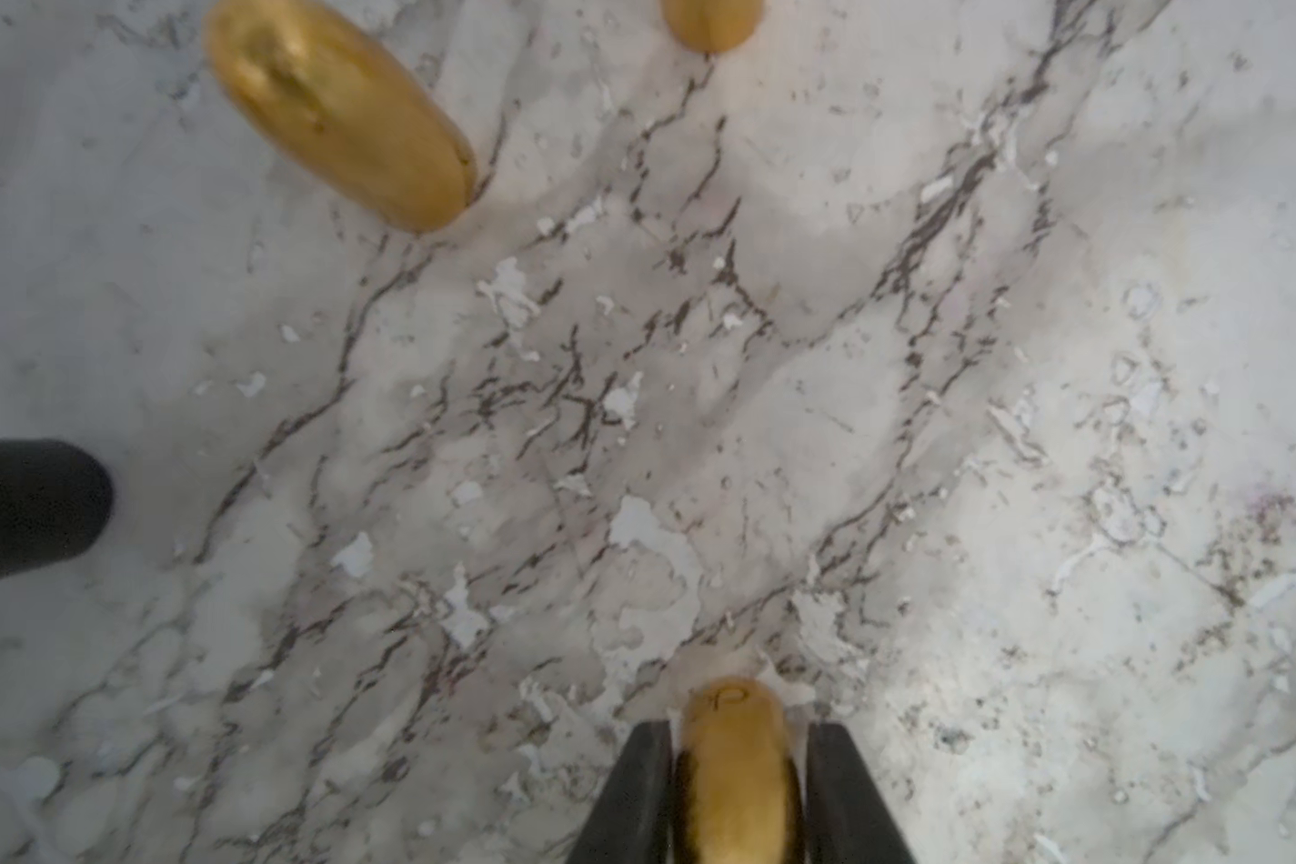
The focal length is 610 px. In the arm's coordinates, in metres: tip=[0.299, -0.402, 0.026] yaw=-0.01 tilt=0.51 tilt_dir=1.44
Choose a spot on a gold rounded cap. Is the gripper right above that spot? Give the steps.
Gold rounded cap: at (735, 800)
Spot straight below the gripper: (734, 748)
Gap right in the picture ≈ 0.000 m
Gap up in the picture ≈ 0.001 m
Picture right, in the arm's axes = (cos(yaw), sin(yaw)) = (cos(-0.01), sin(-0.01)) = (1.000, -0.010)
Picture up, in the arm's axes = (-sin(yaw), cos(yaw)) = (0.010, 1.000)
Move = gap right * picture right + gap up * picture up = 0.000 * (1.000, -0.010) + 0.001 * (0.010, 1.000) = (0.000, 0.001) m
New position = tip + move = (0.299, -0.402) + (0.000, 0.001) = (0.299, -0.401) m
Length of the move = sqrt(0.000^2 + 0.001^2) = 0.001 m
Lined up (within 0.02 m)? 0.001 < 0.02, so yes
